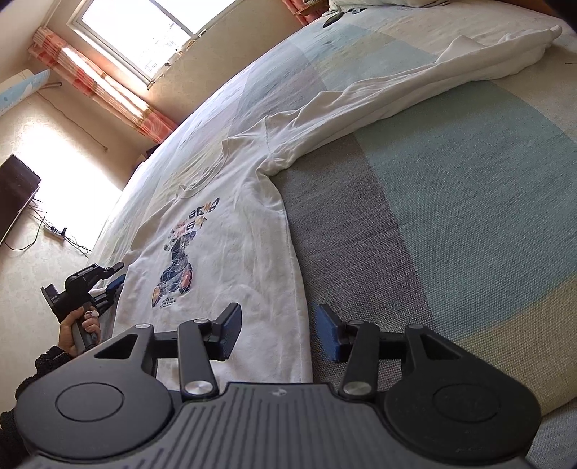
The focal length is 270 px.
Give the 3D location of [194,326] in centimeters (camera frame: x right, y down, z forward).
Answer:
(-3.3, 3.0, 9.6)

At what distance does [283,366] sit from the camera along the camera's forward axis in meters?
0.176

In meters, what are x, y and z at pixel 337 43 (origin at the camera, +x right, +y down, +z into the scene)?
(0.141, -0.499, 0.502)

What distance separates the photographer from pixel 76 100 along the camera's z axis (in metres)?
1.966

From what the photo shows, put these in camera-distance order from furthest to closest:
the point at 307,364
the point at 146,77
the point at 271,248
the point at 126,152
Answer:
1. the point at 126,152
2. the point at 146,77
3. the point at 271,248
4. the point at 307,364

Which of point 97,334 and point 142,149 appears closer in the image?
point 97,334

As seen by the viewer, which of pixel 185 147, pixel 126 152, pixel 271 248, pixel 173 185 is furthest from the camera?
pixel 126 152

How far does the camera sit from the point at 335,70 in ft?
1.348

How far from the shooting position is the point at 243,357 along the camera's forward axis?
0.673 ft

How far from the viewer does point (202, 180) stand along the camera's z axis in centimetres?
50.0

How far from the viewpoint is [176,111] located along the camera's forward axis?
2353 mm

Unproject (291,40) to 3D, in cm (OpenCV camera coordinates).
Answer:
(5.7, -96.1, 97.3)

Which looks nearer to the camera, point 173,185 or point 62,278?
point 173,185

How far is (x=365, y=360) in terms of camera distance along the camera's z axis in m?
0.071

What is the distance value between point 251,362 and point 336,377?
7.2 centimetres

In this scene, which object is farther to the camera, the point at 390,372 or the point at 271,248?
the point at 271,248

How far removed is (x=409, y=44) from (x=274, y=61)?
0.665m

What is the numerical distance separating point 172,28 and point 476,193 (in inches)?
112.03

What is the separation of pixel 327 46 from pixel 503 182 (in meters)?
0.609

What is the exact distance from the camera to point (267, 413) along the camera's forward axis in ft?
0.165

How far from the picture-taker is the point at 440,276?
0.471 ft

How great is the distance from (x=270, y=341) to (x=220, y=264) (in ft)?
0.429

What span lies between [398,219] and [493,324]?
0.104 meters
